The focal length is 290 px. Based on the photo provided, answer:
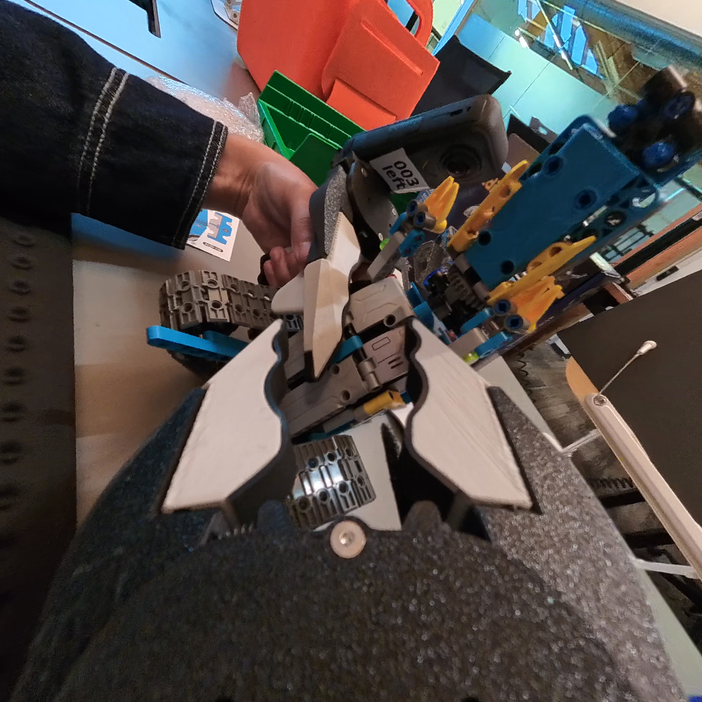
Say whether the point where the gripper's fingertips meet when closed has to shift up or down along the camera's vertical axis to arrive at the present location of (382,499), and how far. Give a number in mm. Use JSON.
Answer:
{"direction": "down", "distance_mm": 150}

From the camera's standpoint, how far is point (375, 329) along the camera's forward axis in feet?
0.541

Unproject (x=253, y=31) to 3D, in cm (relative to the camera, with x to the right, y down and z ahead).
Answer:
(-22.0, -72.1, 66.4)

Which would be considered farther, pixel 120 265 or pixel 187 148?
pixel 120 265

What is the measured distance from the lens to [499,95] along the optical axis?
3.940m

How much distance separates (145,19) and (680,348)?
104.1 cm

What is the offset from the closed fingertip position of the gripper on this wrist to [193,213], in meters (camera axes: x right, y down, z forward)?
(-0.132, -0.101, 0.097)

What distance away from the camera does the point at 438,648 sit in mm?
40

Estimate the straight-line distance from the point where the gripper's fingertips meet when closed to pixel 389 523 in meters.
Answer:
0.200

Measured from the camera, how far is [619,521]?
1845 mm

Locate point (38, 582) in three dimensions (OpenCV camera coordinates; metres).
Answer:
(-0.135, 0.100, 0.127)

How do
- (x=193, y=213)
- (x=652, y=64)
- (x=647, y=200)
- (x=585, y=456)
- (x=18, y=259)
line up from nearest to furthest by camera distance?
(x=647, y=200) → (x=18, y=259) → (x=193, y=213) → (x=585, y=456) → (x=652, y=64)

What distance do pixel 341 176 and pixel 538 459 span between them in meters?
0.184

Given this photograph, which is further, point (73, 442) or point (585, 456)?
point (585, 456)

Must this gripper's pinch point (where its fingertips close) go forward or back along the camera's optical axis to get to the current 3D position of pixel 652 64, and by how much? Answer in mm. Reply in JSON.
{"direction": "forward", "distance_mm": 2838}

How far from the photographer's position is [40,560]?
13.1 centimetres

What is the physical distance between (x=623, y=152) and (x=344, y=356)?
5.16 inches

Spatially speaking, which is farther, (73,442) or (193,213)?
(193,213)

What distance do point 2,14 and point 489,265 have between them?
1.010ft

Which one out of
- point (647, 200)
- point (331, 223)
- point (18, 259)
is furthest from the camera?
point (18, 259)

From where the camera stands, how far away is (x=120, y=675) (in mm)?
38

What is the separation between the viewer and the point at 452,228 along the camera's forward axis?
48.9cm

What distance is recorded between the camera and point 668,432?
306 millimetres

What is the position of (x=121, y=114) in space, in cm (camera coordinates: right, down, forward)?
(-15.6, -16.0, 20.0)

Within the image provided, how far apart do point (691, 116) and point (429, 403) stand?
10.9 cm

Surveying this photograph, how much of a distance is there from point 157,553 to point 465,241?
0.479 feet

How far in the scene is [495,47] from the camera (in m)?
4.015
